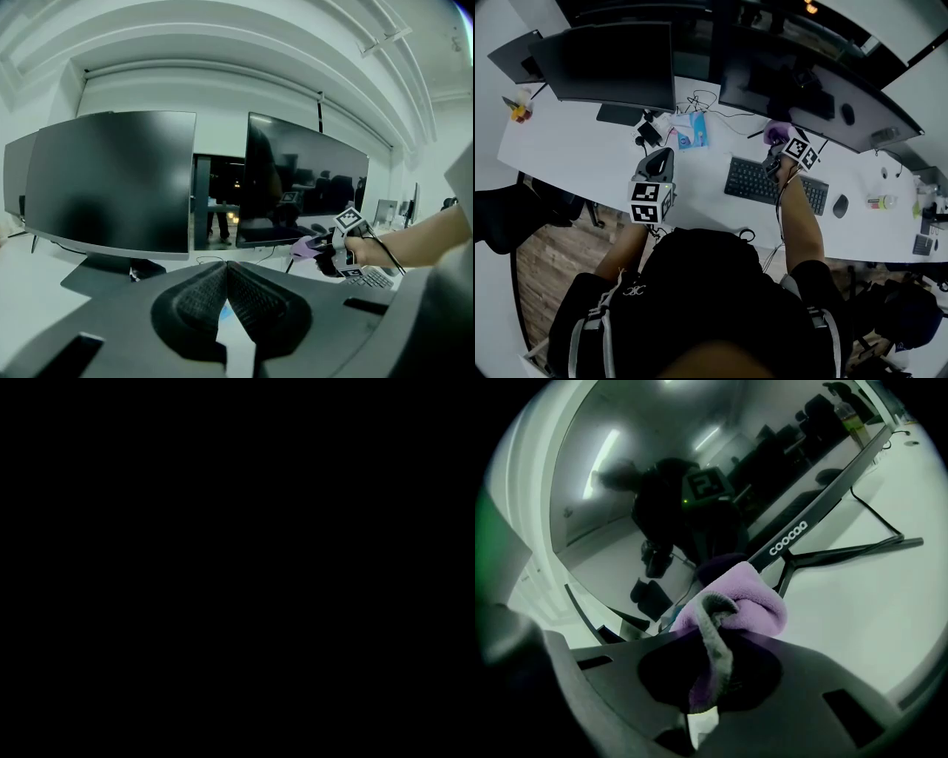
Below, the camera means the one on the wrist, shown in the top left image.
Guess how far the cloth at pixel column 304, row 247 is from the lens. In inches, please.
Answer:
13.1 inches.
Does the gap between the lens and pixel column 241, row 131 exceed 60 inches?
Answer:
No.
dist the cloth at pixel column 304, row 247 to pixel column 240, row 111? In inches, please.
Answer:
30.5 inches.
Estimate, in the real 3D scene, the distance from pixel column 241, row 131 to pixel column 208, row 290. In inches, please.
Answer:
31.4 inches.
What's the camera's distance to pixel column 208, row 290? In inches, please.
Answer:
2.9 inches.
